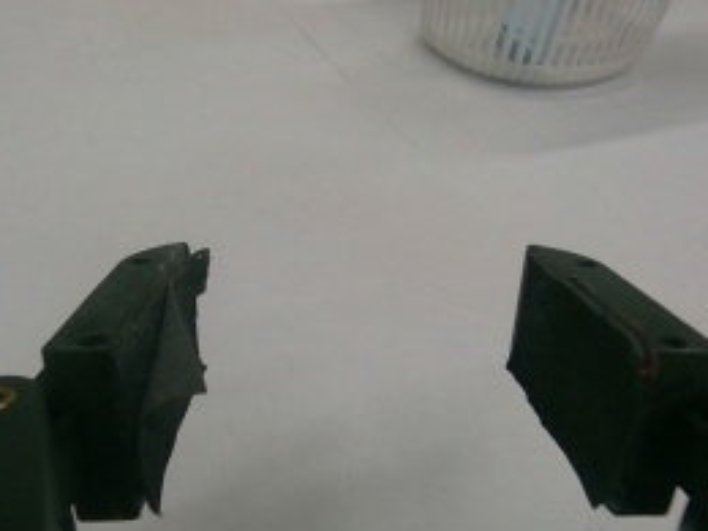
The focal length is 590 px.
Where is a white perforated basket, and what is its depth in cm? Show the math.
Pixel: (529, 42)
Endpoints: (428, 42), (646, 42)
Size in the image = 646 - 428 = 218 px
True size ≈ 10.9 cm
Distance = focal length * true size / size in the image = 590 * 10.9 / 218 = 29.5 cm
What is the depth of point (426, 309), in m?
0.188
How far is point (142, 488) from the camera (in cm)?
8.3
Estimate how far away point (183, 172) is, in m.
0.226
